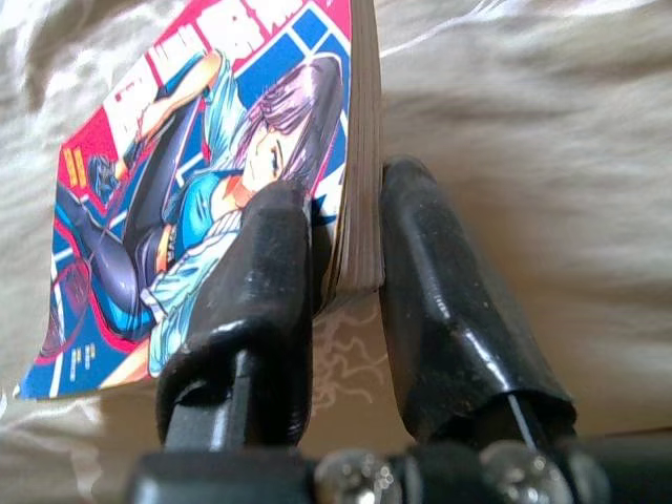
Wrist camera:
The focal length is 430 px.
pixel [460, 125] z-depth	6 inches.
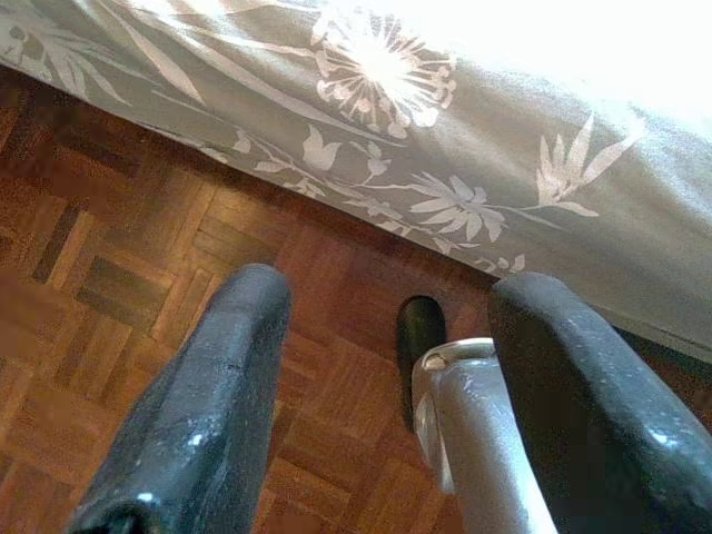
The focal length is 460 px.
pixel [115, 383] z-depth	28 inches.
